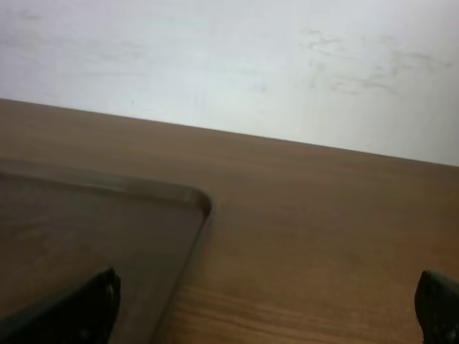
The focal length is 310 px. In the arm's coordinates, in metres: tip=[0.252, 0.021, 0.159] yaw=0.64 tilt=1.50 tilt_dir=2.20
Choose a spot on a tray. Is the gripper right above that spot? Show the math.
Tray: at (61, 223)
Where the gripper would land: below the picture
Offset right in the picture ≈ -0.218 m
Offset up in the picture ≈ 0.212 m
Picture right, in the arm's axes = (cos(yaw), sin(yaw)) = (cos(0.64), sin(0.64)) = (0.802, 0.597)
Picture up, in the arm's axes = (-sin(yaw), cos(yaw)) = (-0.597, 0.802)
Move = offset right × picture right + offset up × picture up = -0.218 × (0.802, 0.597) + 0.212 × (-0.597, 0.802) = (-0.301, 0.040) m
New position = tip + move = (0.252, 0.021) + (-0.301, 0.040) = (-0.049, 0.061) m
Distance to move = √((-0.301)² + 0.040²) = 0.304 m
Lined up (within 0.02 m)? 0.304 ≥ 0.02, so no
